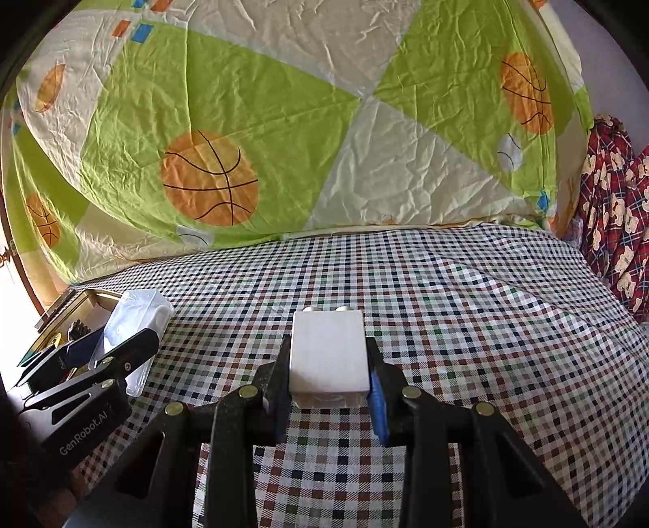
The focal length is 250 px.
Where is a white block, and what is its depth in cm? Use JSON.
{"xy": [329, 373], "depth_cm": 9.2}
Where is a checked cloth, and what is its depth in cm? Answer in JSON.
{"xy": [499, 314], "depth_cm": 20.7}
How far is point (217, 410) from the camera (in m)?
0.07
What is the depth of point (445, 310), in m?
0.23
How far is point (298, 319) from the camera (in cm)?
10.8
